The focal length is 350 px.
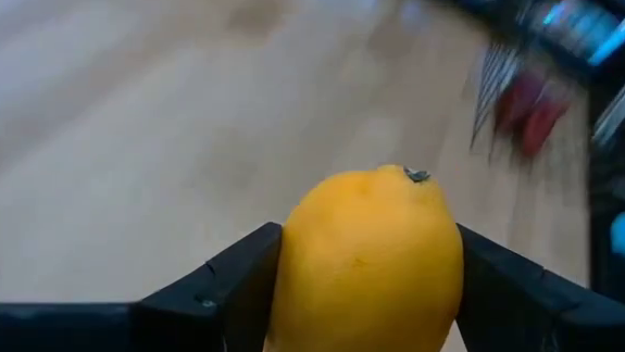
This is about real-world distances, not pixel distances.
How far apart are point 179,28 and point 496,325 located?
372 mm

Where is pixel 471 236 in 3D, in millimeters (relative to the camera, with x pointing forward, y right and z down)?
(91, 42, 16)

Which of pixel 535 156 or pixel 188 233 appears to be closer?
pixel 188 233

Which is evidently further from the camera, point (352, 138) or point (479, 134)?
point (479, 134)

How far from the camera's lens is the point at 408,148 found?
36.0cm

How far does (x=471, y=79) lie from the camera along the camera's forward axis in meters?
0.455

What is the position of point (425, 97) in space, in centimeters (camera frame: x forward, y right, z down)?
(40.9, 13.2, -9.2)

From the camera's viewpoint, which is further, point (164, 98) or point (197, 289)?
point (164, 98)

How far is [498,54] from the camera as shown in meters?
0.504

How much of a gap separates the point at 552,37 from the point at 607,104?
13.4 centimetres

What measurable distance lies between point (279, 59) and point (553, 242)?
13.44 inches

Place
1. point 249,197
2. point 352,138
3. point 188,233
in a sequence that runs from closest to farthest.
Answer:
point 188,233, point 249,197, point 352,138

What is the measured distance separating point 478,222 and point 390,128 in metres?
0.127

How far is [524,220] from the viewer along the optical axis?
1.174 feet

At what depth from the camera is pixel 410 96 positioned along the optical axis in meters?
0.402

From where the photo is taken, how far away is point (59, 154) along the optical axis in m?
0.256

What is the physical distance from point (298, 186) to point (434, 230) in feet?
0.724

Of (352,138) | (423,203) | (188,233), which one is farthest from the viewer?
(352,138)

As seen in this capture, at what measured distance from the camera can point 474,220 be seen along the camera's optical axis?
0.338 metres

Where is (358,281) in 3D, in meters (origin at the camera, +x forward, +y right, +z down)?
(0.080, 0.010, 0.024)

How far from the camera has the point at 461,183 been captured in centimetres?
35.8

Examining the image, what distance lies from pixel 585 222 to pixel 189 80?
17.42 inches

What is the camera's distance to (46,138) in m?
0.259
